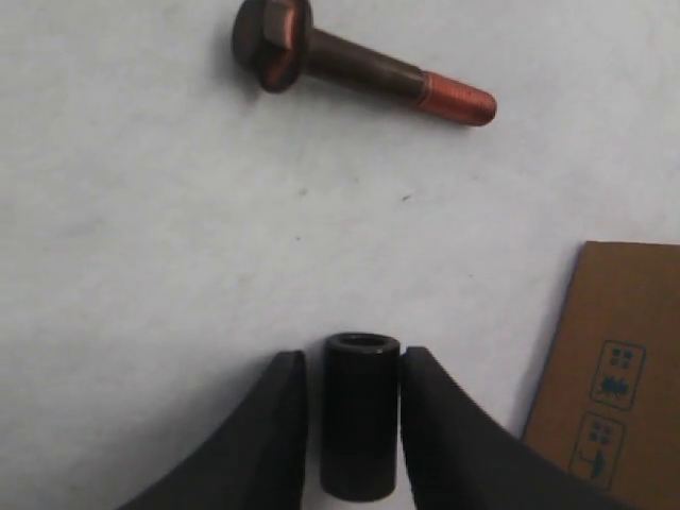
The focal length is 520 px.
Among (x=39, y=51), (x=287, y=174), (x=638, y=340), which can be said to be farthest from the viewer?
(x=638, y=340)

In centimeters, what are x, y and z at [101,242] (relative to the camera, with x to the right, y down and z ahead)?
(-4.4, 0.2, 9.5)

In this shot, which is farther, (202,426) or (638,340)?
(638,340)

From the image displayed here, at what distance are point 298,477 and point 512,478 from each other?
0.049 meters

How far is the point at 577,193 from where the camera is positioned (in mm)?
155

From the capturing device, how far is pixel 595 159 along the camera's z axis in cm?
15.8

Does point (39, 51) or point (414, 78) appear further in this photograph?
point (414, 78)

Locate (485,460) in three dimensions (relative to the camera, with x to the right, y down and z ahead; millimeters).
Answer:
(20, 32, 75)

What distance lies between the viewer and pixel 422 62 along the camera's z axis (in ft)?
0.418

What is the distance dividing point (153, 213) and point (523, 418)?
0.117m

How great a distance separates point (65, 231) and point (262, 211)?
0.118 ft

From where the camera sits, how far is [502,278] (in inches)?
5.56

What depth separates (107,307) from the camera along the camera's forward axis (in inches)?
3.77

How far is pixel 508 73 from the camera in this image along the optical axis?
140mm

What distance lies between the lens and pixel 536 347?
0.495 ft

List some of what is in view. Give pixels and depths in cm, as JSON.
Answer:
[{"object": "copper-brown bolt", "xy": [356, 65], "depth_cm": 11.0}, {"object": "sleeve", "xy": [359, 424], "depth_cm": 11.0}]

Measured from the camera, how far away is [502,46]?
0.452ft

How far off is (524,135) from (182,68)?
0.297 ft
